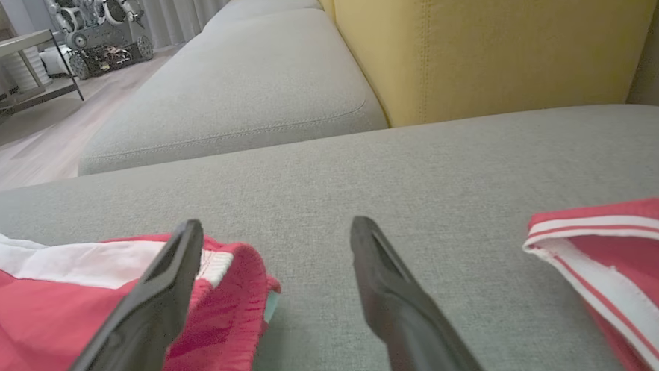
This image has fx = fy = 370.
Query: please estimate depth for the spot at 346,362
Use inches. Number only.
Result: 7.5
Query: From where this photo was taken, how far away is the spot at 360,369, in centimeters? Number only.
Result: 18.6
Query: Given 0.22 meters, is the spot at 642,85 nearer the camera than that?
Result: No
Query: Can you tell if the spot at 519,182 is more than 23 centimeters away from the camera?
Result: Yes
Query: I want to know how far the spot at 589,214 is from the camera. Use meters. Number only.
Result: 0.205
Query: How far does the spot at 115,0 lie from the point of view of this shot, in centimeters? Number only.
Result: 285.1
